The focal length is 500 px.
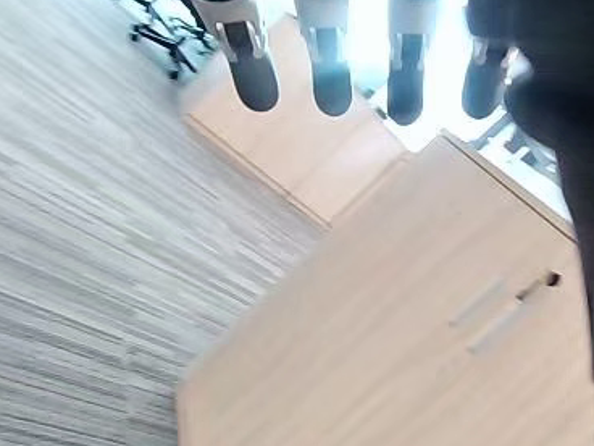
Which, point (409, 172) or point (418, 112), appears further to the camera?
point (409, 172)

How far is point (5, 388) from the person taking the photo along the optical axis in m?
0.731

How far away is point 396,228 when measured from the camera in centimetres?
75.0

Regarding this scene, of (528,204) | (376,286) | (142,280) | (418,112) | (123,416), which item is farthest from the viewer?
(142,280)

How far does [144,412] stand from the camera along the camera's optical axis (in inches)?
34.10

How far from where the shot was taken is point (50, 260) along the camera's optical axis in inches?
38.60

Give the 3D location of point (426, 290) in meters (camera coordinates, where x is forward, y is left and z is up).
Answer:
(0.649, -0.171, -0.088)

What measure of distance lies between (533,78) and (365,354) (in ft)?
2.081

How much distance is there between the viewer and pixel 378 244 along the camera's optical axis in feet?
2.485

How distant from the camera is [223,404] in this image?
2.664ft

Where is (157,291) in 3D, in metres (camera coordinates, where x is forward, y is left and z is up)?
(1.140, 0.301, -0.150)

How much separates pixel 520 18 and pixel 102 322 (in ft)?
3.258

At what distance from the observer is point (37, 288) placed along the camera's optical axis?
90.8cm

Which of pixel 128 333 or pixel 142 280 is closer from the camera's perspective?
pixel 128 333

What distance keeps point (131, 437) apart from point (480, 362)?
0.554m

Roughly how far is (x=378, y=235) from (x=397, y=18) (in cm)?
64.4

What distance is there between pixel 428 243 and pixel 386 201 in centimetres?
13.1

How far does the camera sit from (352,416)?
631mm

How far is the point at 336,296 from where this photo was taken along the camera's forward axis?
75.8 centimetres

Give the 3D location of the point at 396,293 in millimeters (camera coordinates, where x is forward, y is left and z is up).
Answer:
(682, -137, -97)

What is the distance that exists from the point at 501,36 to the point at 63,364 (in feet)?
2.871

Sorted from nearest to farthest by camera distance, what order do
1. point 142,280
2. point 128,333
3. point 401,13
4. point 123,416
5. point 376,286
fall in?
point 401,13 < point 376,286 < point 123,416 < point 128,333 < point 142,280

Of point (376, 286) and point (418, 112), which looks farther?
point (376, 286)
